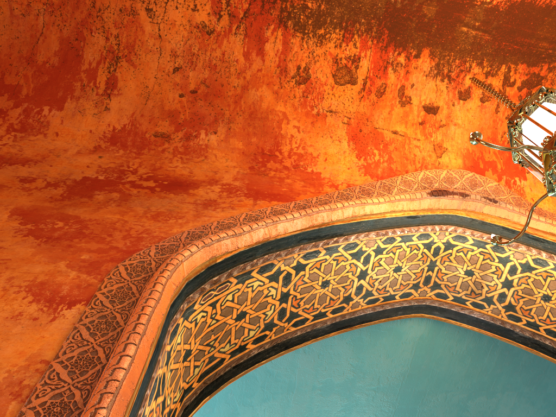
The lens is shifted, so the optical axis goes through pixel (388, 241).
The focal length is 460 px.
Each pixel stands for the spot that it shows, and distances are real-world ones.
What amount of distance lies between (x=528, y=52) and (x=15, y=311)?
13.0 ft

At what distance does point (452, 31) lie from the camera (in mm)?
3860

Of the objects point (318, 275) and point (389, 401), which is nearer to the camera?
point (318, 275)

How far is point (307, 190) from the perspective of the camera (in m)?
3.42

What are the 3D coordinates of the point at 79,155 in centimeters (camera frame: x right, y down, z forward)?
(-207, -57, 307)

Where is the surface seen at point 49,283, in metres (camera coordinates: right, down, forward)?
(-1.49, 0.18, 2.02)

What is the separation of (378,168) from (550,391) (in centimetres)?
340

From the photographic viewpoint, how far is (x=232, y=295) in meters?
2.79

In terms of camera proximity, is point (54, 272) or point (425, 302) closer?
point (54, 272)

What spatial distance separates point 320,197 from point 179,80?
4.81 ft

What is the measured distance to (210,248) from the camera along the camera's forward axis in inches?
96.1

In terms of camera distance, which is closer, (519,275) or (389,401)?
(519,275)

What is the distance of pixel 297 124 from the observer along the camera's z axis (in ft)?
12.2

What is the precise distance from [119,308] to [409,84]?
2.91 meters

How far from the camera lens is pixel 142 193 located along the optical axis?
2873mm

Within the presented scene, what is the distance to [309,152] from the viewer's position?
3.64 m

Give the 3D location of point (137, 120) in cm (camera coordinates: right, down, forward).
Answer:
(-184, -88, 336)

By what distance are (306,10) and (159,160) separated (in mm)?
1603

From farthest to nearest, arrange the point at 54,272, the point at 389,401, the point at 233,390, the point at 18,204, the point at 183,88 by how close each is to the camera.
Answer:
the point at 389,401 > the point at 233,390 > the point at 183,88 > the point at 18,204 > the point at 54,272

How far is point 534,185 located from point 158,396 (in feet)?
10.8

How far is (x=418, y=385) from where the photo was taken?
16.0 feet

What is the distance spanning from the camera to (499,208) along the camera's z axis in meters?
3.76

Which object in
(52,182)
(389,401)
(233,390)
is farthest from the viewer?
(389,401)
